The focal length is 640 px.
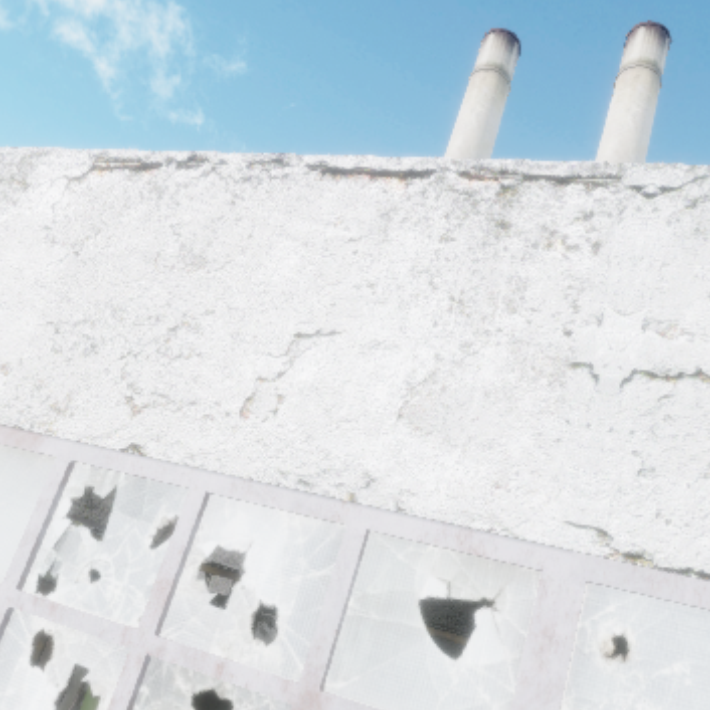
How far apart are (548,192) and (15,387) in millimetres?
4606

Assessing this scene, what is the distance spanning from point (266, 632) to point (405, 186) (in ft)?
53.5

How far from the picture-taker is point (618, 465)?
372 centimetres

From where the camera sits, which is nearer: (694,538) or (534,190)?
(694,538)

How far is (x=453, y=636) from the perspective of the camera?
919 cm

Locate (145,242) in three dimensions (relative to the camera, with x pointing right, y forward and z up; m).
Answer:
(-1.78, 6.03, 0.92)

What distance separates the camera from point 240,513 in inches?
947

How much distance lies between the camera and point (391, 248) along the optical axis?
5081mm

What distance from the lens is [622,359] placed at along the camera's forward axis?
403cm

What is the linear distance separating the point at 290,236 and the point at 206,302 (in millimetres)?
864

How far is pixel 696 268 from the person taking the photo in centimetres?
415

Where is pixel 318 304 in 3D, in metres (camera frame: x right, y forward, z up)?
(-0.25, 5.07, 0.35)

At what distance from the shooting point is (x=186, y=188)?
243 inches

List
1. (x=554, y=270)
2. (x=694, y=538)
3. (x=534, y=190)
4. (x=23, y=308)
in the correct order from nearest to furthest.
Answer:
(x=694, y=538) → (x=554, y=270) → (x=534, y=190) → (x=23, y=308)

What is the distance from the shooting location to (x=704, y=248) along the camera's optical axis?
13.8ft

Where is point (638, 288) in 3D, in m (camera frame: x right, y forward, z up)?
(1.88, 4.22, 0.43)

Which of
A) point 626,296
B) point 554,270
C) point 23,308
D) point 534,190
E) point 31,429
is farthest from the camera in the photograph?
point 23,308

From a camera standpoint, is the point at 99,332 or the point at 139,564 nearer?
the point at 99,332

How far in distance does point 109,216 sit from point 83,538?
8.25 meters

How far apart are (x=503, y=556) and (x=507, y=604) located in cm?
1839

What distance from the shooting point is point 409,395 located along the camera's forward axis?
4438 mm

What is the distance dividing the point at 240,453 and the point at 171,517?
23.3 meters

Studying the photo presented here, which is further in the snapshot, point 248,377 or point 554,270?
point 248,377
